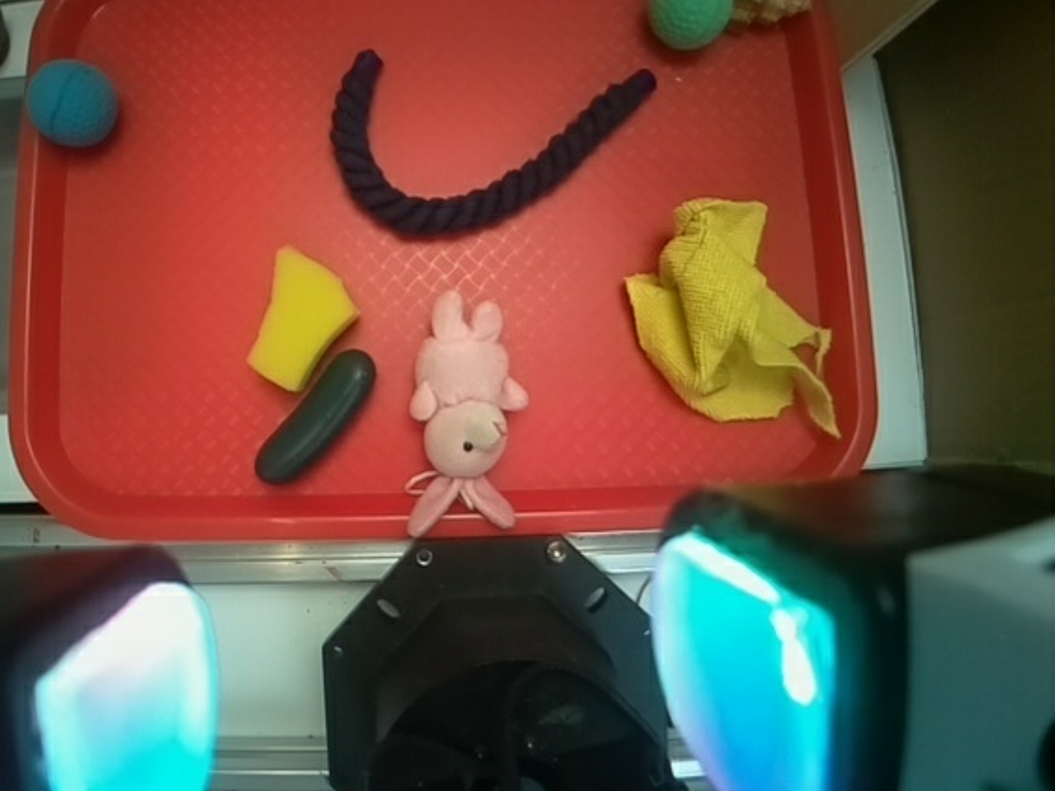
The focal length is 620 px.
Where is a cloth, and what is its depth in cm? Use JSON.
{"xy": [717, 330], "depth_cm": 28.2}
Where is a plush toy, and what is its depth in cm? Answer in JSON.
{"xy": [464, 393], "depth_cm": 28.2}
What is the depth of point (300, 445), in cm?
28.2
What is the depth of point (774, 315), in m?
0.299
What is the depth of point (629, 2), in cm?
32.4
